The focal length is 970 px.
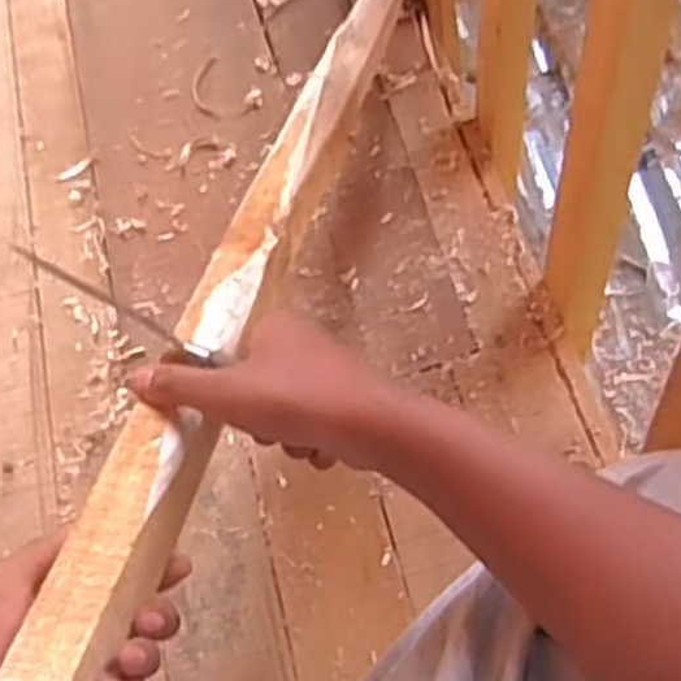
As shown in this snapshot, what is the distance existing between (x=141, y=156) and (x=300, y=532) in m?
0.417

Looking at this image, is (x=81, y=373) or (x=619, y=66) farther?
(x=81, y=373)

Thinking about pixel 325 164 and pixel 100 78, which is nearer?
pixel 325 164

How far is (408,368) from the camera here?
2.607ft

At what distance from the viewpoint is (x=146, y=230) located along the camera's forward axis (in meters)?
0.888

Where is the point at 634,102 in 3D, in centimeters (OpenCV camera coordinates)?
(18.7, -15.1, 61.9)

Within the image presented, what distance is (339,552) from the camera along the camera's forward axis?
70.9 centimetres

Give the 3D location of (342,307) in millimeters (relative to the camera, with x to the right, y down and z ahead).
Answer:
(2, -28, 830)

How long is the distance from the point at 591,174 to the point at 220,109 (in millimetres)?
426

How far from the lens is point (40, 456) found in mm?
771

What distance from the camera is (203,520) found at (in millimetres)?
731

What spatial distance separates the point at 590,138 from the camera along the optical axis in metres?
0.658

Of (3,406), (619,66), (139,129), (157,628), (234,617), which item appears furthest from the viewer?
(139,129)

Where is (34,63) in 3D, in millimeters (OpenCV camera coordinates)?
(-313, -282, 1038)

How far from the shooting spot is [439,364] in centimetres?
79.3

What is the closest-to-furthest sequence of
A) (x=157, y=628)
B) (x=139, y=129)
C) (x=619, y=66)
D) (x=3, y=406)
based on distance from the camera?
(x=157, y=628) < (x=619, y=66) < (x=3, y=406) < (x=139, y=129)

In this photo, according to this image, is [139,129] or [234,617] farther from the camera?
[139,129]

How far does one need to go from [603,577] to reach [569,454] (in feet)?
1.086

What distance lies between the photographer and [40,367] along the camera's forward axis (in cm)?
81.9

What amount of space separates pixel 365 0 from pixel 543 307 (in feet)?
1.086

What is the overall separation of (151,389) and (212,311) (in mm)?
84

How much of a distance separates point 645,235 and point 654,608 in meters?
1.085

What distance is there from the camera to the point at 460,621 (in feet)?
1.571
